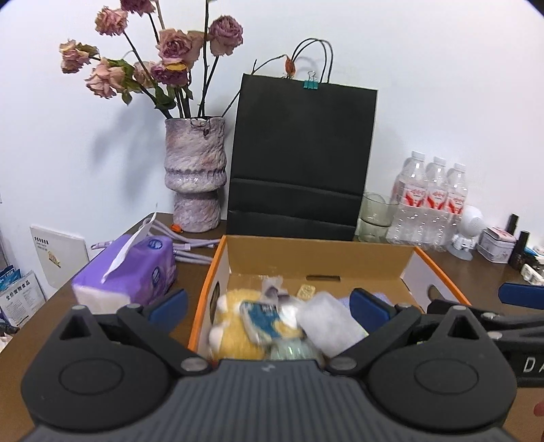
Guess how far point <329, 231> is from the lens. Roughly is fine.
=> roughly 49 centimetres
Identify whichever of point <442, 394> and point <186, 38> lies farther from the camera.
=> point <186, 38>
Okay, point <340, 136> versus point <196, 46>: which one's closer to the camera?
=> point <196, 46>
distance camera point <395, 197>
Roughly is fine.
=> roughly 54 centimetres
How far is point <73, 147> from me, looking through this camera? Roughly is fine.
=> roughly 61 centimetres
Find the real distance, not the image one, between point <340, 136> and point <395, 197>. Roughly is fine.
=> roughly 23 centimetres
